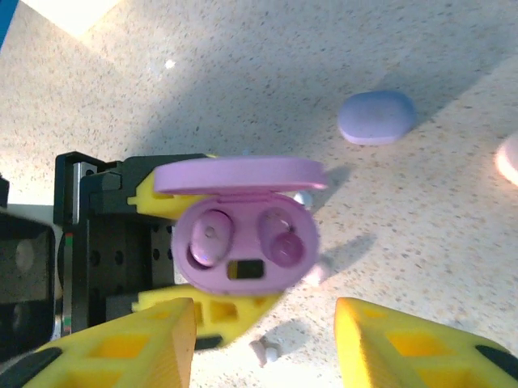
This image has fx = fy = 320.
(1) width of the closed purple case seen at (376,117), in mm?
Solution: 60 millimetres
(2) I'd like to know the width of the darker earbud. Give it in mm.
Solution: 16 millimetres
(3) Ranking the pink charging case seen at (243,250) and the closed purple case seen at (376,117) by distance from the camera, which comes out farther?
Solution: the closed purple case
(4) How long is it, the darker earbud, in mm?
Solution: 22 millimetres
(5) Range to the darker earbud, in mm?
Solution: 122 millimetres
